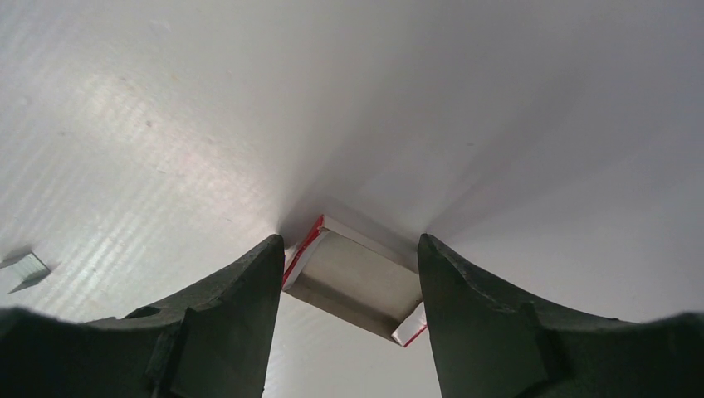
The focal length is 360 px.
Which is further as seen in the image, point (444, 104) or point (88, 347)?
point (444, 104)

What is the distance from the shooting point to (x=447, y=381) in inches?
4.14

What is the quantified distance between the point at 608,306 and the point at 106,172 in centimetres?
22.8

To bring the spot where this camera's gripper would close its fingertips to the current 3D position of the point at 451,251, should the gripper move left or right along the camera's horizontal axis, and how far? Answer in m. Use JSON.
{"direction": "right", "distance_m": 0.034}

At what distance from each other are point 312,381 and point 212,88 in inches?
6.19

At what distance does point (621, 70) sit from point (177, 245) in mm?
181

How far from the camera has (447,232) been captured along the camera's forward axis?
0.15 metres

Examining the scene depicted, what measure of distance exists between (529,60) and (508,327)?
0.09 meters

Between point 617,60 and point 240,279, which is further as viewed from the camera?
point 617,60

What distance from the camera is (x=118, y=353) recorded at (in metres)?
0.05

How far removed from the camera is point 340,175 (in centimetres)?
13.8

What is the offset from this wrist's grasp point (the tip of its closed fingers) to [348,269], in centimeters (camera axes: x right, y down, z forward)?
(-0.1, 1.3, 0.5)

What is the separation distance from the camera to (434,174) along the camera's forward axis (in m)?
0.14

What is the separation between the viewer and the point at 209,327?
7.1 cm

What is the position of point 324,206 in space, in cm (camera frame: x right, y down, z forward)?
(-1.2, 0.3, 14.4)

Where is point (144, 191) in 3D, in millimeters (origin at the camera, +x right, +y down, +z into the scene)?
(-84, -3, 140)

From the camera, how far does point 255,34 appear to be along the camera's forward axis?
11.5cm

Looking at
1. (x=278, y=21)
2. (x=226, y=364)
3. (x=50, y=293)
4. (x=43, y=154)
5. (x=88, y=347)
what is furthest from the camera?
(x=50, y=293)

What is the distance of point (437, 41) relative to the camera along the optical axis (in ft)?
0.38

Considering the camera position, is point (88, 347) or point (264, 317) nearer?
point (88, 347)

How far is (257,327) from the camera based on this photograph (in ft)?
0.35

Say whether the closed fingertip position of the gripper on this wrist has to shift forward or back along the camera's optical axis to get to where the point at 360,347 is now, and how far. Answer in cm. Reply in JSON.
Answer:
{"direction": "forward", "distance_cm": 3.1}

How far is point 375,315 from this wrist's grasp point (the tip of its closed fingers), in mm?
42

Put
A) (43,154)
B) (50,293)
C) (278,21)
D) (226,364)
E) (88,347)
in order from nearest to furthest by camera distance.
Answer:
(88,347), (226,364), (278,21), (43,154), (50,293)

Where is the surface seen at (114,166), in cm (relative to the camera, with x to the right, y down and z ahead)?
(-9.2, -1.3, 13.5)

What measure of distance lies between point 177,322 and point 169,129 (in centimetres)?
8.8

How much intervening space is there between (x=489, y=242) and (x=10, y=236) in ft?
0.67
